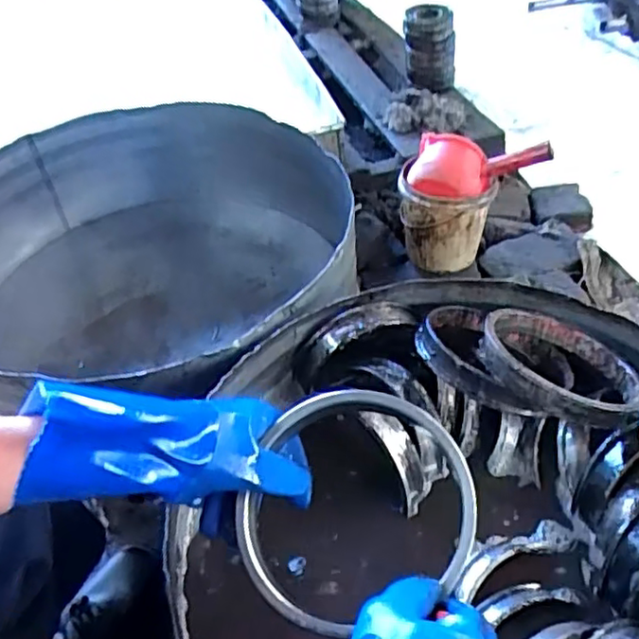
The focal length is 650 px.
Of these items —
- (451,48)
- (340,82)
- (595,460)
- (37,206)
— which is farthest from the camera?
(340,82)

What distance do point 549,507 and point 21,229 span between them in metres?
0.902

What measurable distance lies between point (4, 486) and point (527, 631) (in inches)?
17.12

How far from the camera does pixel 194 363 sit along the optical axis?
0.701 m

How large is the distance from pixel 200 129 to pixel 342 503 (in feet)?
2.239

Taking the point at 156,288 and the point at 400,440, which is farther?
the point at 156,288

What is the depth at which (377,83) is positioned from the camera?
1.642m

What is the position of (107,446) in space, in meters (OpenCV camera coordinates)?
(-0.142, 0.086, 0.445)

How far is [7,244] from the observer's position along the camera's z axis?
107.1 cm

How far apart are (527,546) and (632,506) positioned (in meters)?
0.105

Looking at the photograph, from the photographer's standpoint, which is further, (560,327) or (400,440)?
(560,327)

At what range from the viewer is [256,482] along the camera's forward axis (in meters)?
0.489

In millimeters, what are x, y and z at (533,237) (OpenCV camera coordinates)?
(446, -171, 1333)

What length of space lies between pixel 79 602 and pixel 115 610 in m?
0.044

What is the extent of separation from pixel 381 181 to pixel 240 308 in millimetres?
480

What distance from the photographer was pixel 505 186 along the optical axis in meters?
1.503

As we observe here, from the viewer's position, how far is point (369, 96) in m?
1.599

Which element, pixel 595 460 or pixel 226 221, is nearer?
pixel 595 460

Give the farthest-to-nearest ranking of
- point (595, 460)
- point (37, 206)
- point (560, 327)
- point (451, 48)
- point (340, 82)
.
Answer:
point (340, 82), point (451, 48), point (37, 206), point (560, 327), point (595, 460)

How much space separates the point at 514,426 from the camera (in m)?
0.710

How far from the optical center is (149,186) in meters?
1.143

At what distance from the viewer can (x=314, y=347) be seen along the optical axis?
0.750 metres

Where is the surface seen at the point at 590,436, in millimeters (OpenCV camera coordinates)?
(277, 120, 647)
